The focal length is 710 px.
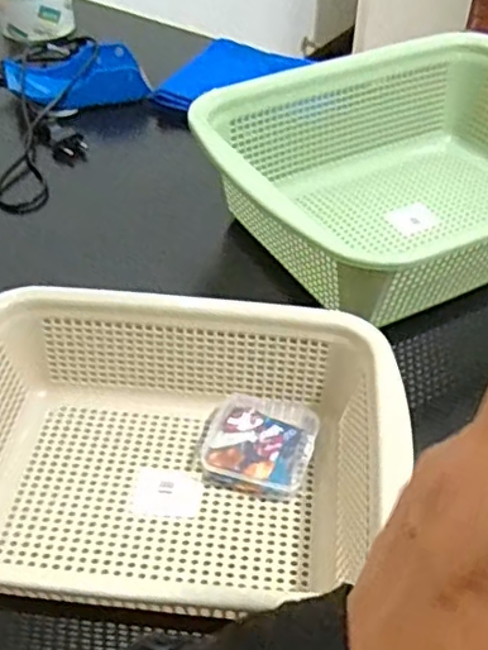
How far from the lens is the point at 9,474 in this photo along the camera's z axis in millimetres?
430

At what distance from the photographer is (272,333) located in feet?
1.477

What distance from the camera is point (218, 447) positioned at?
43.9cm

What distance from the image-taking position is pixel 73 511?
41.9 cm

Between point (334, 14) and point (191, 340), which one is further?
point (334, 14)

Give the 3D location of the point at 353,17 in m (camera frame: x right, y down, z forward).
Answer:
(0.309, -0.868, 2.082)

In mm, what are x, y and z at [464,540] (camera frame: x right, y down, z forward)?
(47, 46, 150)

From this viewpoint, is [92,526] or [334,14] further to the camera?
[334,14]

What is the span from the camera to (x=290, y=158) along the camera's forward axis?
2.176ft

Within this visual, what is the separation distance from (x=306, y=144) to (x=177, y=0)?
1401 mm

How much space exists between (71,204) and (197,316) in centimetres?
38.2

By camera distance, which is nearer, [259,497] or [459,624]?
[459,624]

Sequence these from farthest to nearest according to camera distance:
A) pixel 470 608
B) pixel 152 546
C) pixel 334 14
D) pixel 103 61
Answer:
1. pixel 334 14
2. pixel 103 61
3. pixel 152 546
4. pixel 470 608

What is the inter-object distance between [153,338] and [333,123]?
310 mm

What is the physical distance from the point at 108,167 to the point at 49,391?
0.373 m

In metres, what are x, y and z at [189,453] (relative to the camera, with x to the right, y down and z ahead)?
(-0.035, 0.082, 0.452)

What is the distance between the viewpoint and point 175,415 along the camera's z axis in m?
0.475

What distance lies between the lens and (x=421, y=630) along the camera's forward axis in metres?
0.156

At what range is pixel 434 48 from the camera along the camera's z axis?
66.2cm

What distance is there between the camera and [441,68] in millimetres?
679

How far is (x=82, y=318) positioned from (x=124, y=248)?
1.265ft

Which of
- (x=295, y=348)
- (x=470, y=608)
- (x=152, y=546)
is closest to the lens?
(x=470, y=608)

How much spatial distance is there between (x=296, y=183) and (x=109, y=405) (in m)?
0.298
